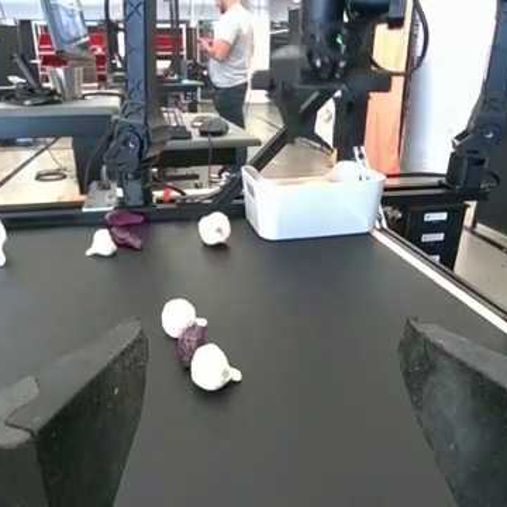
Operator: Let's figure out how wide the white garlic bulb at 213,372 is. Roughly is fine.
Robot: Roughly 3 cm
